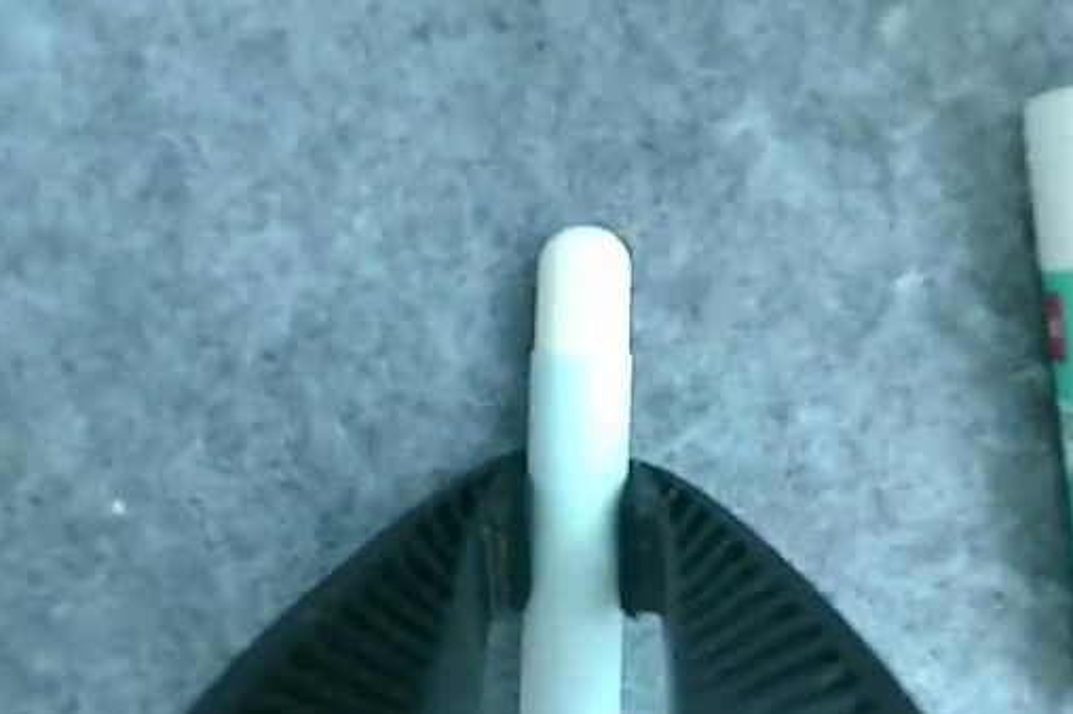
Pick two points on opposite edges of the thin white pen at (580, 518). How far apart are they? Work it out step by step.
True size: about 1.0 cm
Endpoints: (530, 517), (617, 520)
Size in the image = sqrt((617 - 530)^2 + (520 - 517)^2) = 87 px
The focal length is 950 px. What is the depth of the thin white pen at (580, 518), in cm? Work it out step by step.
Distance from the camera = focal length * true size / size in the image = 950 * 1.0 / 87 = 10.9 cm
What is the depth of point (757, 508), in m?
0.123
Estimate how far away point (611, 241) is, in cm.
11.6
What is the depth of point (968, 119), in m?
0.125
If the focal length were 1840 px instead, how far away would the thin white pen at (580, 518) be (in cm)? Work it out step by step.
Distance from the camera = focal length * true size / size in the image = 1840 * 1.0 / 87 = 21.1 cm
